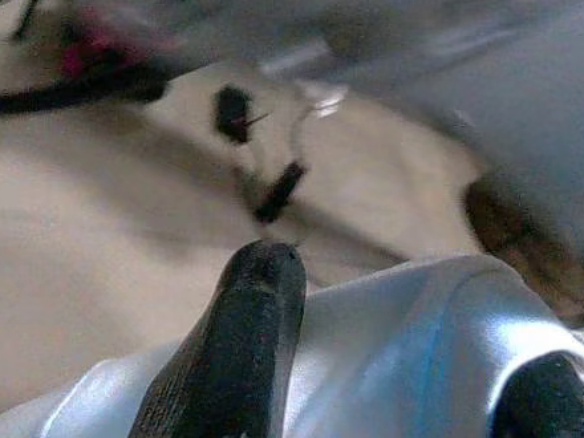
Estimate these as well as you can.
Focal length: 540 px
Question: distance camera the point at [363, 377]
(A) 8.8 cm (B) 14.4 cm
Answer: A

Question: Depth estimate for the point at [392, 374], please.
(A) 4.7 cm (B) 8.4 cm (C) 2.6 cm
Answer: B

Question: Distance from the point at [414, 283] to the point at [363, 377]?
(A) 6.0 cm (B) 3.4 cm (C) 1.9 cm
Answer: C

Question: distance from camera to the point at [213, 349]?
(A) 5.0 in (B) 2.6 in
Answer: B

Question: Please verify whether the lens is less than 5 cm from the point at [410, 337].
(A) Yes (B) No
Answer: B

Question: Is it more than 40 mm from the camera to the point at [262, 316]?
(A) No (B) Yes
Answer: B

